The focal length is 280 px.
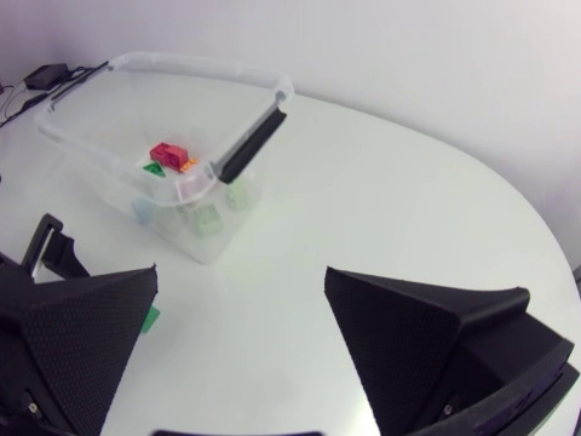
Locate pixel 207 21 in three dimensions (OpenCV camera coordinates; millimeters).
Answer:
(-169, -444, 483)

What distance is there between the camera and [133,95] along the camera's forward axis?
0.352 m

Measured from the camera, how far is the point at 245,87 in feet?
0.938

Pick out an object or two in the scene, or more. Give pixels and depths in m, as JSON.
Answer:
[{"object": "container", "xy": [195, 67], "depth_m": 0.290}]

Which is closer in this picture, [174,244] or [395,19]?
[174,244]

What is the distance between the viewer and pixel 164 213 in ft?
0.790

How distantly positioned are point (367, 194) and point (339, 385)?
271 millimetres

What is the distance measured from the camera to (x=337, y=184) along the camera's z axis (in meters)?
0.417

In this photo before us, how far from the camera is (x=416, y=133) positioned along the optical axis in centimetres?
52.2

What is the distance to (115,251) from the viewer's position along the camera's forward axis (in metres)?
0.317

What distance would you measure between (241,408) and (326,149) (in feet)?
1.324

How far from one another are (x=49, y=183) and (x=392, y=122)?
711 mm

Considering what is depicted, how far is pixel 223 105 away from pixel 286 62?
0.299 meters

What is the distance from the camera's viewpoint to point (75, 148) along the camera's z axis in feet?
0.619

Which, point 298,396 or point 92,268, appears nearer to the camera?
point 298,396

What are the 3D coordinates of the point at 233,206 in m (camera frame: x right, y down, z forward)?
(-0.063, -0.013, 0.297)

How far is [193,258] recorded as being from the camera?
0.323 metres
